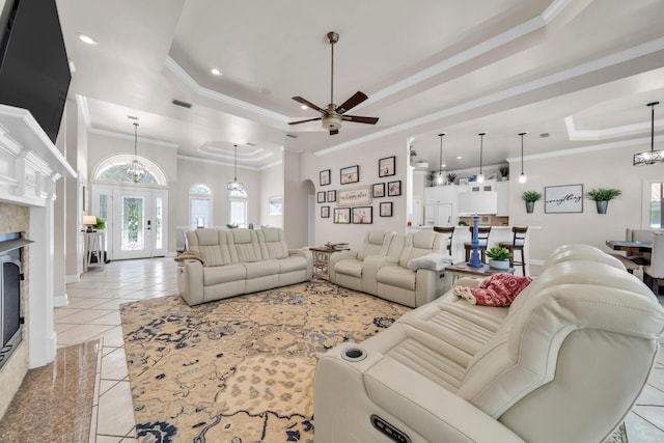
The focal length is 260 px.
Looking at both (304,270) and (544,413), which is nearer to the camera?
(544,413)

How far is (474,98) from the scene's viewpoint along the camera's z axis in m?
3.86

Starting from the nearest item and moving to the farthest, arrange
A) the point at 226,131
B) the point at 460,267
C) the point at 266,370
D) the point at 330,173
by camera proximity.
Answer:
the point at 266,370 → the point at 460,267 → the point at 226,131 → the point at 330,173

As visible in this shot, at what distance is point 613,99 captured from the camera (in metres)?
3.62

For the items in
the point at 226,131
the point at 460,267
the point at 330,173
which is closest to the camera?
the point at 460,267

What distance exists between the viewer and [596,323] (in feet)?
2.01

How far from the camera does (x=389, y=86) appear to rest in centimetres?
383

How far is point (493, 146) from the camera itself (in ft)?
18.9

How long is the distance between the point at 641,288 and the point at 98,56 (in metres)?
4.42

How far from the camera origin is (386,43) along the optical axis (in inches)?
114

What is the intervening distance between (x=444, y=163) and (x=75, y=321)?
26.3 ft

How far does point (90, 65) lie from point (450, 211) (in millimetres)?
8026

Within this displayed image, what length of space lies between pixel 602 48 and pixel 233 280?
494cm

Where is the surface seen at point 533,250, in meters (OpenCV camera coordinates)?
(5.04, 0.73, 6.54)

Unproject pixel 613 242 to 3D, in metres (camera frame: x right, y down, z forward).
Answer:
(4.70, 0.35, 4.37)

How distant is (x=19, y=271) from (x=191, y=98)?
291 centimetres

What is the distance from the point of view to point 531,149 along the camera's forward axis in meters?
6.00

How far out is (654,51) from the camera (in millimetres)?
2594

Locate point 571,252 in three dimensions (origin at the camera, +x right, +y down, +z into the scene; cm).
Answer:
(132, 17, 144)

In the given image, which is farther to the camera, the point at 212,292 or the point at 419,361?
the point at 212,292

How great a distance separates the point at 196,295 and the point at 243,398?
199 cm

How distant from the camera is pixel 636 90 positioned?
3.13 meters
